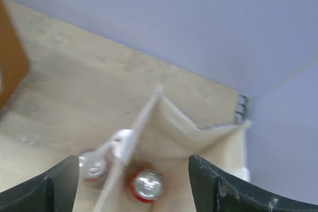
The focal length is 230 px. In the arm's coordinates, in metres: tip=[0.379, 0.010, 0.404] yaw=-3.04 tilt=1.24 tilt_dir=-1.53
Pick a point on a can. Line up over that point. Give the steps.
Can: pixel (146, 186)
Spot straight below the gripper: (105, 199)
Offset right in the picture ≈ 0.071 m
Offset up in the picture ≈ 0.016 m
Picture right, in the arm's axes = (cos(yaw), sin(yaw)) = (cos(-3.04), sin(-3.04)) = (-0.995, -0.101)
Picture up, in the arm's axes = (-sin(yaw), cos(yaw)) = (0.101, -0.995)
Move = offset right × picture right + offset up × picture up = 0.071 × (-0.995, -0.101) + 0.016 × (0.101, -0.995) = (-0.069, -0.023) m
New position = tip + move = (0.379, 0.010) + (-0.069, -0.023) = (0.310, -0.013) m
Length of the move = √((-0.069)² + (-0.023)²) = 0.073 m
Lined up before the move (within 0.02 m)? 0.073 ≥ 0.02, so no
